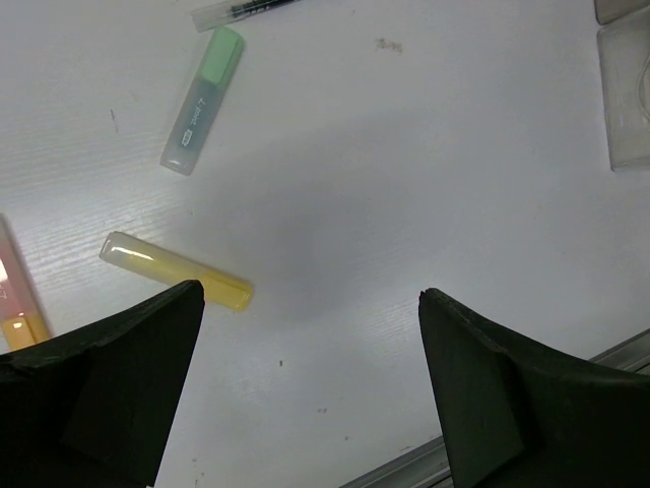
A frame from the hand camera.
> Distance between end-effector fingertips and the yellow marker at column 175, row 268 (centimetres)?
19.7 centimetres.
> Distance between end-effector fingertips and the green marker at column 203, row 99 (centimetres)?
23.0 centimetres.
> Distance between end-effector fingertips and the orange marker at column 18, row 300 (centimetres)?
25.5 centimetres.
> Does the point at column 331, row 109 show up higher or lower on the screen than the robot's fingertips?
Higher.
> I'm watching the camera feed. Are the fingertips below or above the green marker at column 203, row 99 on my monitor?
Below.
